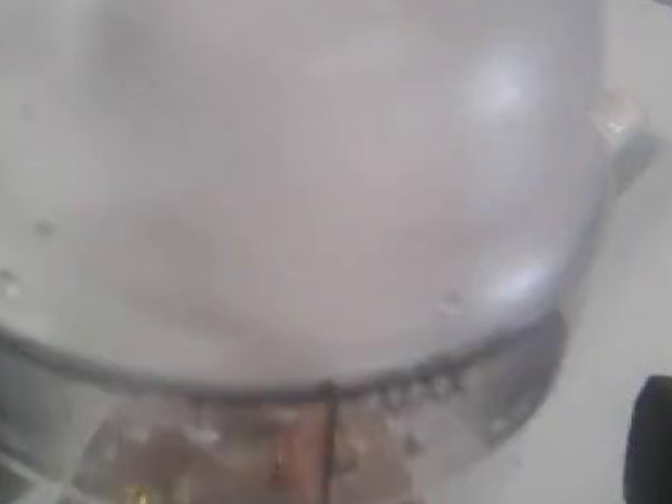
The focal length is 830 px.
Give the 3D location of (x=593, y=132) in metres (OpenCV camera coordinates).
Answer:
(0.124, -0.058, 0.413)

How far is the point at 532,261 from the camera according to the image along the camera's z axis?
0.331 meters

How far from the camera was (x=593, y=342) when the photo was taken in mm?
298

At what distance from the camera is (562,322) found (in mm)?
305

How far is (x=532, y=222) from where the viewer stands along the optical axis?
34.9 cm

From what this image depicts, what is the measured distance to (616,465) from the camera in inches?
10.12

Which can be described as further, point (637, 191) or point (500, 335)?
point (637, 191)

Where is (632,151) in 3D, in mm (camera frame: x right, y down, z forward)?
(139, -48, 402)

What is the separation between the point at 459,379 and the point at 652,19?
0.352 m

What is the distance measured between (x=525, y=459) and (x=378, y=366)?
0.175ft

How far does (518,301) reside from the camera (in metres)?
0.312

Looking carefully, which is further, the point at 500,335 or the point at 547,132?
the point at 547,132

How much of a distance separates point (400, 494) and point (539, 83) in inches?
10.45

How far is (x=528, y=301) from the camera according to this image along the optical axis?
312 mm

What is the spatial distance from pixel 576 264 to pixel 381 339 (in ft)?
0.306

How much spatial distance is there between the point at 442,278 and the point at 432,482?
3.49 inches

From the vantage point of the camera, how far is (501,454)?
10.11 inches

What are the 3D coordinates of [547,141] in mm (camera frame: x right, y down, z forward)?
(98, -52, 396)

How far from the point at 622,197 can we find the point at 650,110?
89 millimetres

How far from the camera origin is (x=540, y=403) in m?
0.274

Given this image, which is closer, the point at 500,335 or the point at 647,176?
the point at 500,335
